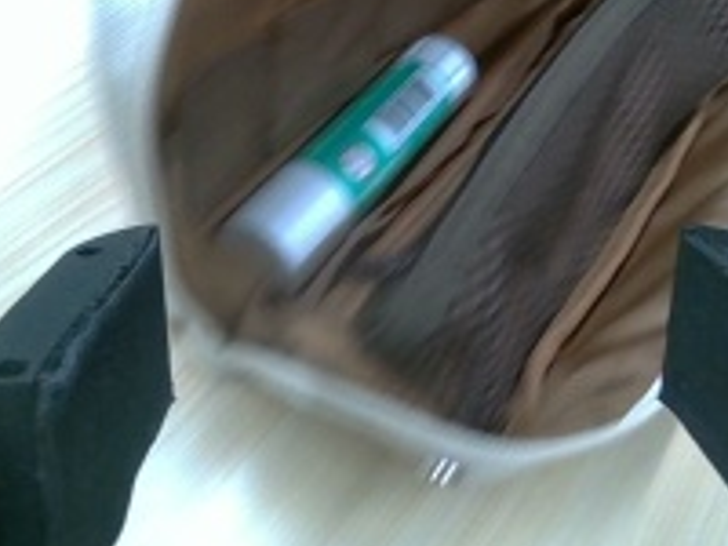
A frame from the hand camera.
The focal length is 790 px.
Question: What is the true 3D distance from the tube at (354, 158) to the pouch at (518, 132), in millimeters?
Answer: The pouch at (518, 132) lies at a distance from the tube at (354, 158) of about 47 mm.

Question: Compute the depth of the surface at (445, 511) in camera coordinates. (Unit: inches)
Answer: The estimated depth of the surface at (445, 511) from the camera is 7.6 in.

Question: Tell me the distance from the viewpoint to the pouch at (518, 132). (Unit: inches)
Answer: Relative to the camera, the pouch at (518, 132) sits at a depth of 7.6 in.

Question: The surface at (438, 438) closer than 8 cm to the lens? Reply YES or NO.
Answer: NO

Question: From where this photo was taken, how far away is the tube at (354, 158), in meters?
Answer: The range from the camera to the tube at (354, 158) is 0.217 m.

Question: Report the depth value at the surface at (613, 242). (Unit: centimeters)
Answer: The camera is separated from the surface at (613, 242) by 21.3 cm.

